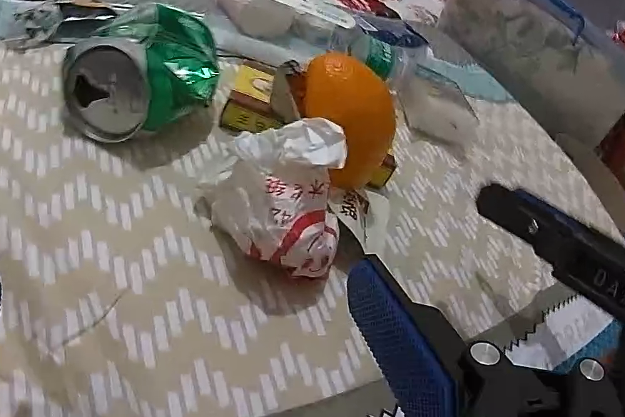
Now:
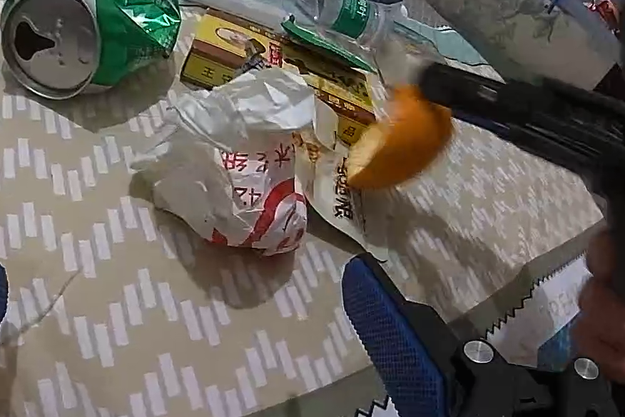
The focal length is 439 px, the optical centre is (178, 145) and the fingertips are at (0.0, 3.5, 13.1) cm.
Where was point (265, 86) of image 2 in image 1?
[306, 130]
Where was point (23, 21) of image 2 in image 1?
[81, 74]
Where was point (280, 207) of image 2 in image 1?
[307, 230]
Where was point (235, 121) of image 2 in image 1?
[276, 151]
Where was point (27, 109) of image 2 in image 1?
[84, 151]
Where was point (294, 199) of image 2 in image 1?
[322, 228]
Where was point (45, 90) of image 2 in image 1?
[100, 134]
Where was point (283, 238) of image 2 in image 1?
[307, 259]
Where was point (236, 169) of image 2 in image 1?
[275, 193]
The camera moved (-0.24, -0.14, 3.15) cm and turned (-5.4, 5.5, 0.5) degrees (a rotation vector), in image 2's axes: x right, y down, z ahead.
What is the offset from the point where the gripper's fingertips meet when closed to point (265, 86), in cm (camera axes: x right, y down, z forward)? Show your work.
Same point in image 1: (306, 130)
Lens distortion: too large to triangulate
Depth by eye ≈ 15.7 cm
Right of the camera = (x − centre x) × depth ÷ focal length = (265 − 178) × 15.7 ÷ 439 = 3.1 cm
Down from the camera = (y − centre y) × depth ÷ focal length = (86 − 145) × 15.7 ÷ 439 = -2.1 cm
Offset = (right, down, depth) − fingertips = (3.1, -2.1, 15.7) − (0.0, 3.5, 13.1) = (3.1, -5.6, 2.6) cm
Would the fingertips close on that exact spot? no
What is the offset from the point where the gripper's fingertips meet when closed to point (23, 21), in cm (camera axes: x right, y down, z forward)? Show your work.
Same point in image 1: (81, 74)
Lens distortion: too large to triangulate
Depth by eye ≈ 19.4 cm
Right of the camera ≈ -7.4 cm
Down from the camera ≈ -5.9 cm
Offset = (right, down, depth) − fingertips = (-7.4, -5.9, 19.4) − (0.0, 3.5, 13.1) = (-7.4, -9.4, 6.3) cm
Would the fingertips close on that exact spot? no
